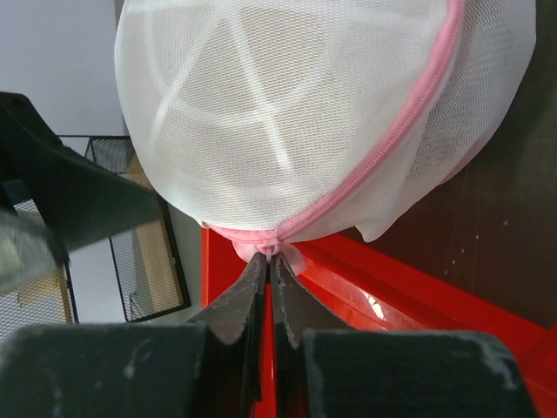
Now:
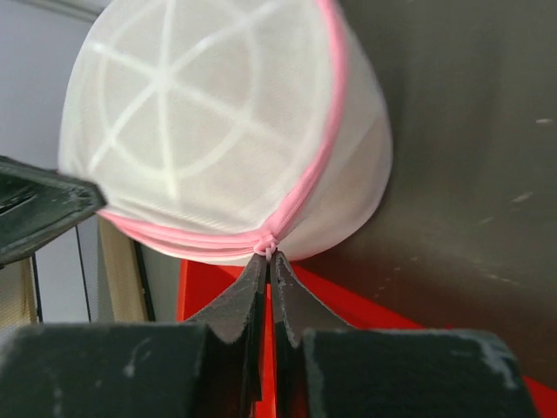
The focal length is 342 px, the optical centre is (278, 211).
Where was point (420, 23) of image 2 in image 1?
out of view
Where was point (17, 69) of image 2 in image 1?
[33, 30]
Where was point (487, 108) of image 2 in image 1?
out of view
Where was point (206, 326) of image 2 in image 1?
on the gripper
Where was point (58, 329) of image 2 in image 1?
on the gripper
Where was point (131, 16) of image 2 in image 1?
out of view
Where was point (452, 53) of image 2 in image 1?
out of view
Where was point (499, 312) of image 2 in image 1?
out of view
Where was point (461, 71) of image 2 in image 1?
out of view
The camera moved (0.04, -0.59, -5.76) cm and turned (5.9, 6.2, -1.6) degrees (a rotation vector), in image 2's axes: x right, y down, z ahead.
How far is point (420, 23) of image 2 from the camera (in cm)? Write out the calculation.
Same point in image 1: out of view, so can't triangulate
Estimated depth ≈ 22.7 cm
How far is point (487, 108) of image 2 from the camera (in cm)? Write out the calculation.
Same point in image 1: out of view, so can't triangulate
Estimated depth ≈ 20.1 cm
